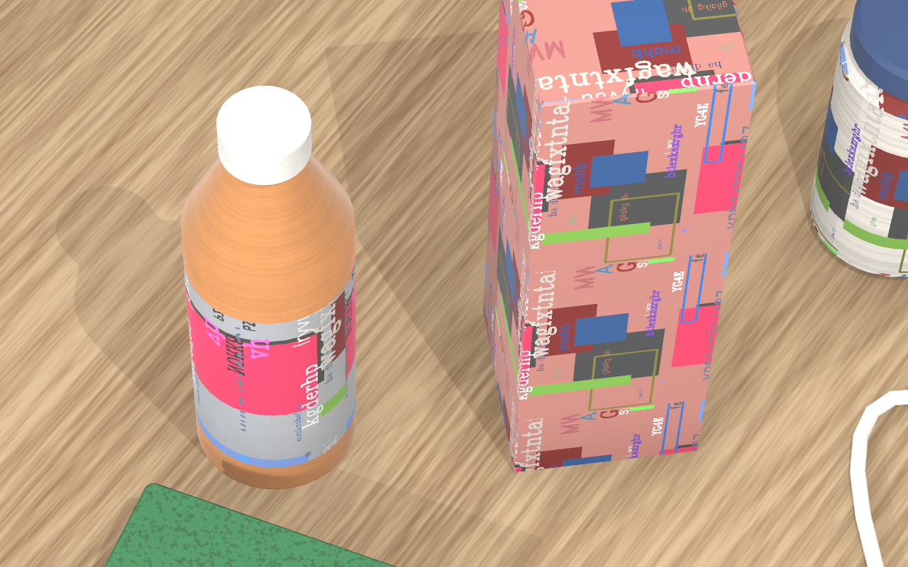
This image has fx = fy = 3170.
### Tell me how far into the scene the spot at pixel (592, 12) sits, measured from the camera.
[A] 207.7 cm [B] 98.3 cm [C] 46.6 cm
[B] 98.3 cm

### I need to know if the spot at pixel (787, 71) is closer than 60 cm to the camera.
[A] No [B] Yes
[A] No

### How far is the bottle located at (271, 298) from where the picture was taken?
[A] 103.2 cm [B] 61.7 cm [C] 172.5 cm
[A] 103.2 cm

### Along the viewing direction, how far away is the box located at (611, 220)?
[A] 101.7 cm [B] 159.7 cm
[A] 101.7 cm

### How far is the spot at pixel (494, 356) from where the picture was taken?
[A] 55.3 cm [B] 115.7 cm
[B] 115.7 cm

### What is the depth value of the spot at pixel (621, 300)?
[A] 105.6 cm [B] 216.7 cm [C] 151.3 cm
[A] 105.6 cm

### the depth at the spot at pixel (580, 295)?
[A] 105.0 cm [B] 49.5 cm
[A] 105.0 cm

